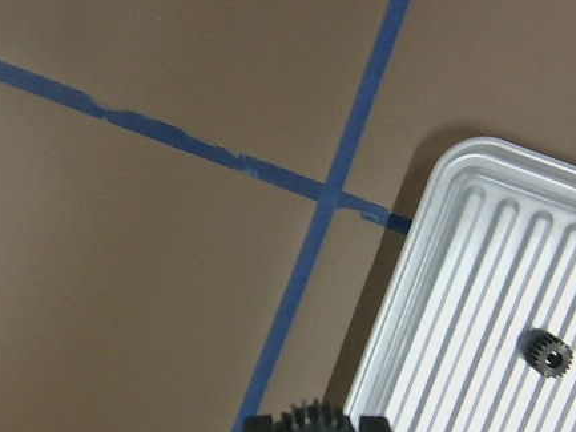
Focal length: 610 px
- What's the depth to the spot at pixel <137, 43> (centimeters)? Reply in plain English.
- From where the picture was taken, the spot at pixel <137, 43> is about 31.3 centimetres away.
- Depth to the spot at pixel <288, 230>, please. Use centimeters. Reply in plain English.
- In this image, the depth of the spot at pixel <288, 230> is roughly 32.9 centimetres.
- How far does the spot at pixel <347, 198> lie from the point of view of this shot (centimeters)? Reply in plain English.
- The spot at pixel <347, 198> has a depth from the camera of 32.8 centimetres.
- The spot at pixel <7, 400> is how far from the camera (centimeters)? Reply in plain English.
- The distance between the lens and the spot at pixel <7, 400> is 33.3 centimetres.
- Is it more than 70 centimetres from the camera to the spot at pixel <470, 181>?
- No
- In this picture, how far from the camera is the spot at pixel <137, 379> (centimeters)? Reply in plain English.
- In this image, the depth of the spot at pixel <137, 379> is roughly 33.5 centimetres.
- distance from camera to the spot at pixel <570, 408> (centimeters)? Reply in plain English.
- In camera coordinates, the spot at pixel <570, 408> has a depth of 34.8 centimetres.
